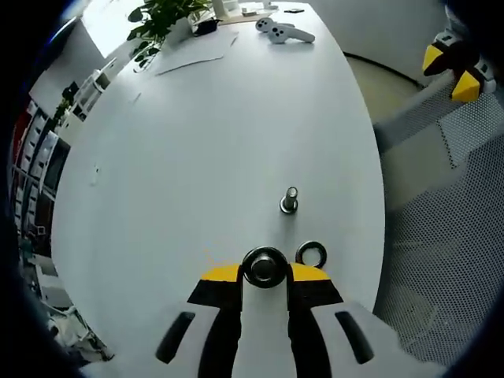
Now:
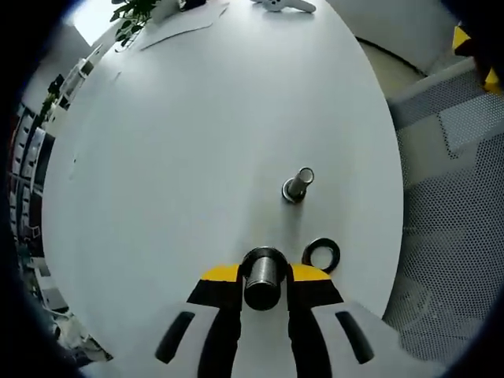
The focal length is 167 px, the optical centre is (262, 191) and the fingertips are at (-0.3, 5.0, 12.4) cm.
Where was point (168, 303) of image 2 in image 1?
[170, 303]
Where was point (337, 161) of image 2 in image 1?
[324, 181]
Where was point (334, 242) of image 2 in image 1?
[321, 245]
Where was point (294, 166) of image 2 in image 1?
[290, 186]
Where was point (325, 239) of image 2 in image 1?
[314, 243]
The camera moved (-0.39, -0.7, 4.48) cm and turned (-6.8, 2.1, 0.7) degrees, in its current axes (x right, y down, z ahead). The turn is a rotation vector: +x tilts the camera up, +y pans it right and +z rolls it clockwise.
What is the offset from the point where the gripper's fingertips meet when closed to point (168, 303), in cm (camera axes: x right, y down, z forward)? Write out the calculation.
Match in image 1: (170, 303)
Lens distortion: too large to triangulate
Depth by eye ≈ 13.3 cm
Right of the camera ≈ -10.5 cm
Down from the camera ≈ 12.6 cm
From the fingertips = (right, down, depth) - fingertips = (-10.5, 12.6, 13.3) - (-0.3, 5.0, 12.4) = (-10.2, 7.6, 0.9) cm
Is that point where the fingertips would close? no
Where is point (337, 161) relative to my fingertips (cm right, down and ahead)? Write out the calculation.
Match in image 1: (324, 181)
Lens distortion: too large to triangulate
Depth by eye ≈ 15.1 cm
Right of the camera ≈ 7.4 cm
Down from the camera ≈ -3.0 cm
From the fingertips = (right, down, depth) - fingertips = (7.4, -3.0, 15.1) - (-0.3, 5.0, 12.4) = (7.7, -8.0, 2.7) cm
Is that point where the fingertips would close? no
